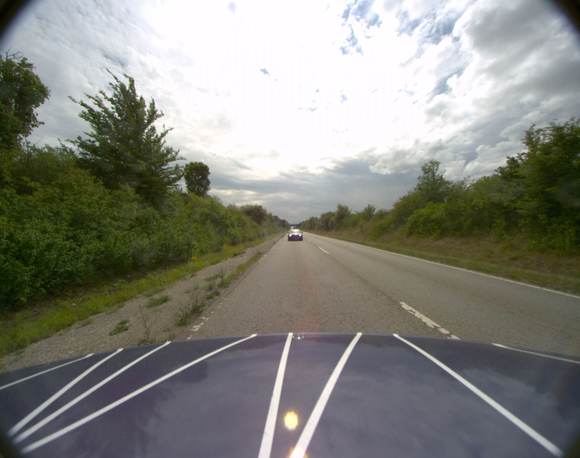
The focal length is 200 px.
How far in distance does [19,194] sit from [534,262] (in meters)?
18.9

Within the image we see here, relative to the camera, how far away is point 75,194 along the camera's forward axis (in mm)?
7130

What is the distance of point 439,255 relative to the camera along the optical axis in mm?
12234

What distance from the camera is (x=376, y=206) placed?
37.4 metres

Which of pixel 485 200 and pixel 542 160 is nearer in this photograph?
pixel 542 160

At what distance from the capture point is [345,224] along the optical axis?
141 ft

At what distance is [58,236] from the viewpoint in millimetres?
5251

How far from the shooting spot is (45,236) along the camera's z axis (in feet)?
16.1

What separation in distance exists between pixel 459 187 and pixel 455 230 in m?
6.42

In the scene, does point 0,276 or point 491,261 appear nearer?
point 0,276

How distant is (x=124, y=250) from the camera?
6.71 m

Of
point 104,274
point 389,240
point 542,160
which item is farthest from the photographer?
point 389,240

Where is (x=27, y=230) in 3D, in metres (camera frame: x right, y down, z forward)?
(-6.66, -0.02, 5.13)

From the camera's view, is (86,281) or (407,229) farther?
(407,229)

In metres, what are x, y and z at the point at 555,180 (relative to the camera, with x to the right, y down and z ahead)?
(11.17, -2.12, 8.59)

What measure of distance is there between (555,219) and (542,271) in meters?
2.83

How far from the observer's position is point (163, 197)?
13.5 meters

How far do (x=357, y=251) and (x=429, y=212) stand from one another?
8.35 meters

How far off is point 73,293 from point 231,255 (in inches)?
371

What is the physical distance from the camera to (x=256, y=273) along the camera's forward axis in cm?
760

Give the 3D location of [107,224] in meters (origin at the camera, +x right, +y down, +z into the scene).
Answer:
(-6.19, -0.24, 6.86)

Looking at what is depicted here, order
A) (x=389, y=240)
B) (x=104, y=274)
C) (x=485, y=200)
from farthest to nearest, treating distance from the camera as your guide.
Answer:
(x=389, y=240) > (x=485, y=200) > (x=104, y=274)

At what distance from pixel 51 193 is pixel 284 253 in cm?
1015
